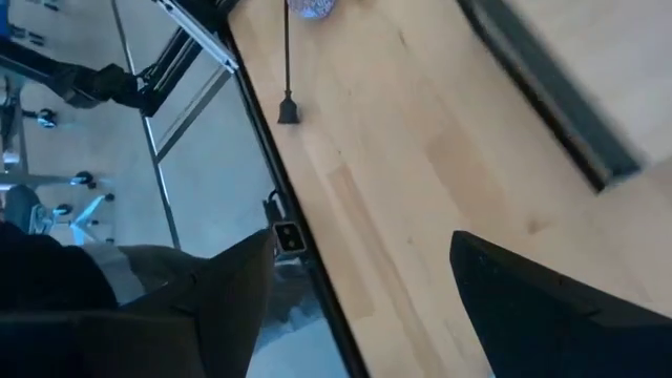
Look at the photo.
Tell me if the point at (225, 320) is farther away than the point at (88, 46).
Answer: Nope
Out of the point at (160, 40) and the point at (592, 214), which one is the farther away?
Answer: The point at (160, 40)
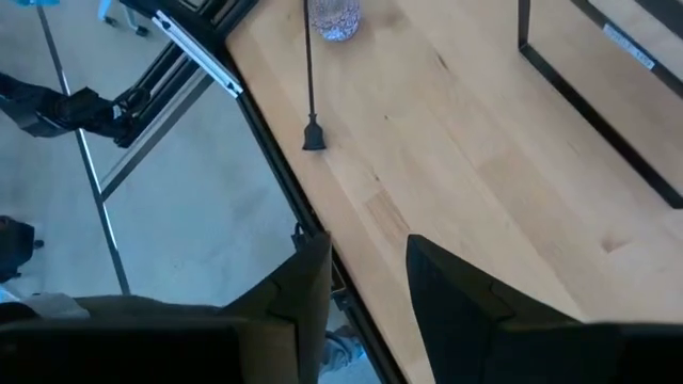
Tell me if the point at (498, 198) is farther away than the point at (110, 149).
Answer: Nope
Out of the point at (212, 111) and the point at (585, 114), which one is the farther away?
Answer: The point at (212, 111)
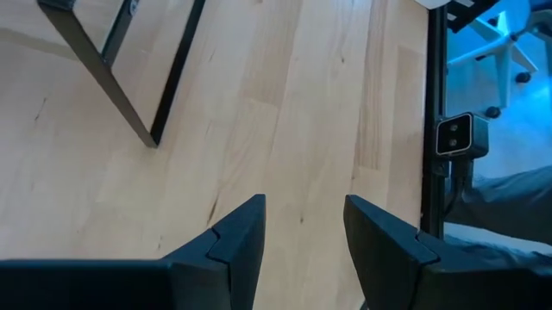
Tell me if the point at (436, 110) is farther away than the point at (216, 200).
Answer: Yep
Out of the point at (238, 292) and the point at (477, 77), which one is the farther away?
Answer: The point at (477, 77)
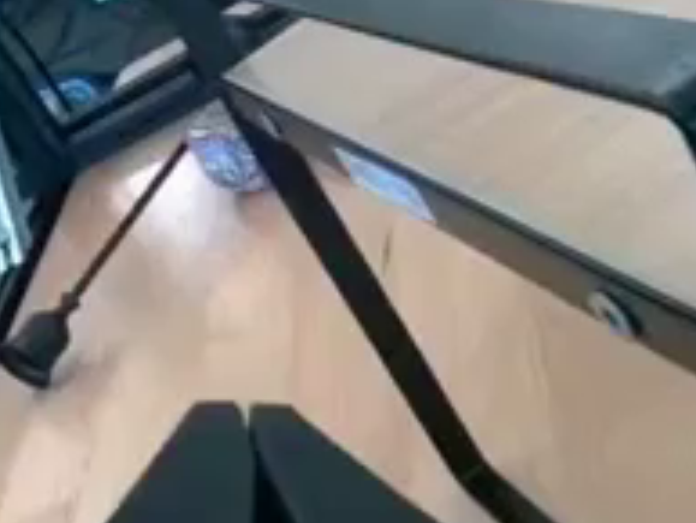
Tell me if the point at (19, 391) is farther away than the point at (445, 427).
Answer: Yep
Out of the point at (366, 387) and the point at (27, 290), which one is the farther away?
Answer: The point at (27, 290)
